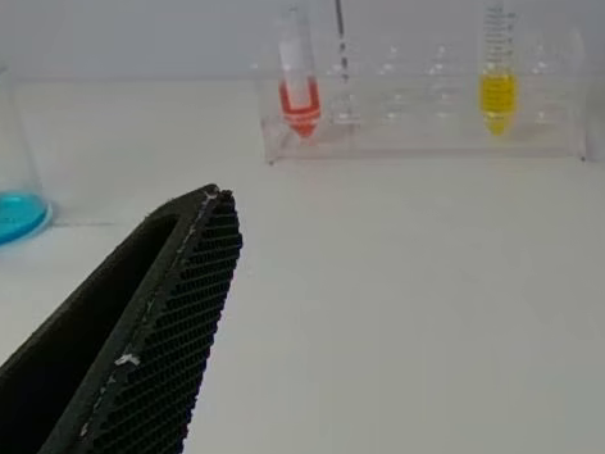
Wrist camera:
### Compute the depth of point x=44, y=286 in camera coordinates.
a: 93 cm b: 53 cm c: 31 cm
b

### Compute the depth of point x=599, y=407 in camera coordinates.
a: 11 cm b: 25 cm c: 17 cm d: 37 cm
d

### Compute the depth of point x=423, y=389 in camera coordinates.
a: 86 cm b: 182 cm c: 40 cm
c

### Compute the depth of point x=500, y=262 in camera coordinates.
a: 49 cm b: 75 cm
a

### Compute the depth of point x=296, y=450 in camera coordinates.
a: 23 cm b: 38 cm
b

